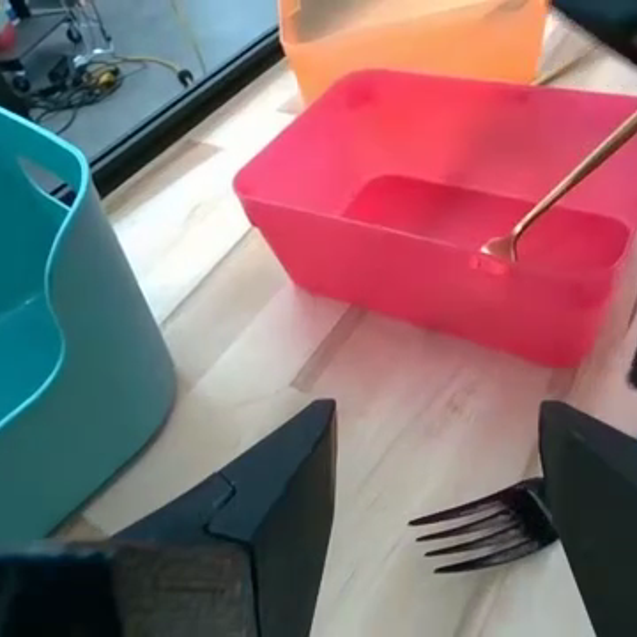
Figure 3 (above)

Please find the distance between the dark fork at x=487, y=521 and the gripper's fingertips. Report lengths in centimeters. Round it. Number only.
13
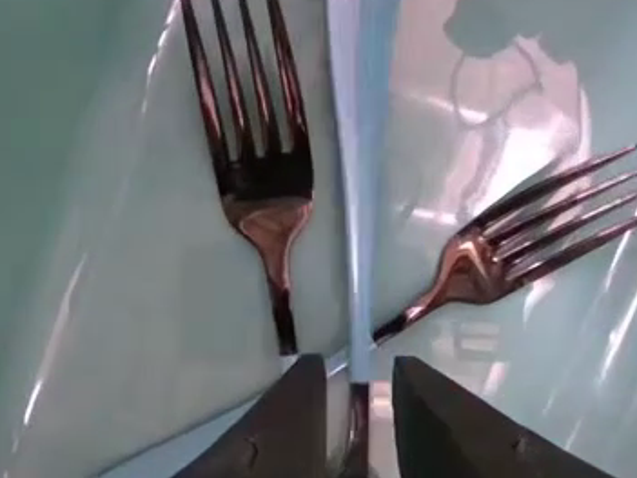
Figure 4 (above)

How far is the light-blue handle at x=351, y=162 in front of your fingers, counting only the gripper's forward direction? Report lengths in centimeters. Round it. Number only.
5
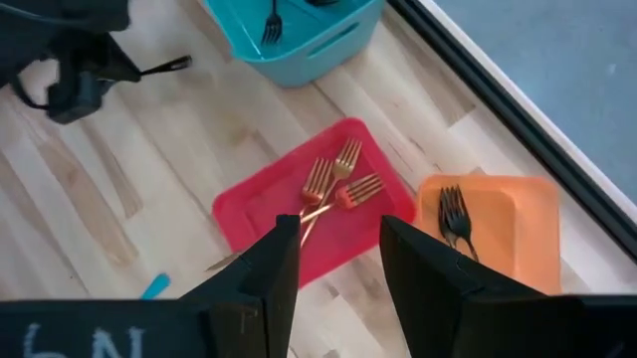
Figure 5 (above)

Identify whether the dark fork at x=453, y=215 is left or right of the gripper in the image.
right
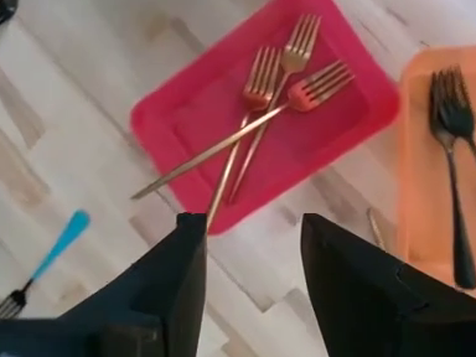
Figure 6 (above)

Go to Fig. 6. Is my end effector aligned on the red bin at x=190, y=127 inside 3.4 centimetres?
nope
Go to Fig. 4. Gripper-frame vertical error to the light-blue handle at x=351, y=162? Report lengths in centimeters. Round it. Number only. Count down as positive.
-3
